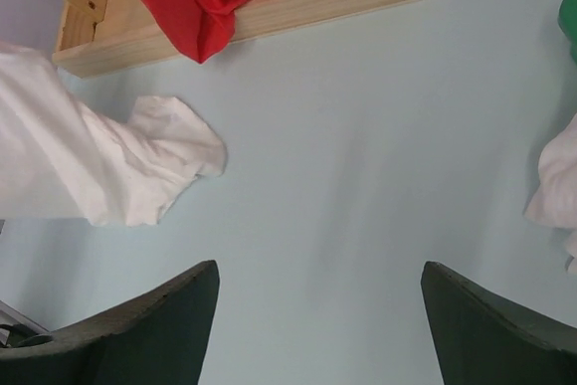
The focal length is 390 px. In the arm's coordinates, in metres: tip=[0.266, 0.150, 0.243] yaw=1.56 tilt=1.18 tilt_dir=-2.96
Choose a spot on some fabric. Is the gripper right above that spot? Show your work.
Fabric: pixel (72, 163)
Spot straight below the gripper: (429, 295)
Gap right in the image ≈ -0.375 m
Gap up in the image ≈ 0.156 m
Image right, in the arm's axes = (cos(yaw), sin(yaw)) = (cos(1.56), sin(1.56)) = (0.011, 1.000)
Image up, in the arm's axes = (-sin(yaw), cos(yaw)) = (-1.000, 0.011)
Move = gap right * image right + gap up * image up = -0.375 * (0.011, 1.000) + 0.156 * (-1.000, 0.011) = (-0.160, -0.373) m
Target = tip + move = (0.266, 0.150) + (-0.160, -0.373) = (0.106, -0.223) m
Length of the move = sqrt((-0.160)^2 + (-0.373)^2) = 0.406 m
Lined up (within 0.02 m)? 0.406 >= 0.02, so no
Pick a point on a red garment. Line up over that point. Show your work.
Red garment: pixel (193, 10)
Spot straight below the gripper: (429, 295)
Gap right in the image ≈ -0.209 m
Gap up in the image ≈ 0.306 m
Image right, in the arm's axes = (cos(yaw), sin(yaw)) = (cos(1.56), sin(1.56)) = (0.011, 1.000)
Image up, in the arm's axes = (-sin(yaw), cos(yaw)) = (-1.000, 0.011)
Move = gap right * image right + gap up * image up = -0.209 * (0.011, 1.000) + 0.306 * (-1.000, 0.011) = (-0.308, -0.206) m
Target = tip + move = (0.266, 0.150) + (-0.308, -0.206) = (-0.042, -0.056) m
Length of the move = sqrt((-0.308)^2 + (-0.206)^2) = 0.371 m
Lined up before moving (within 0.02 m)? 0.371 >= 0.02, so no
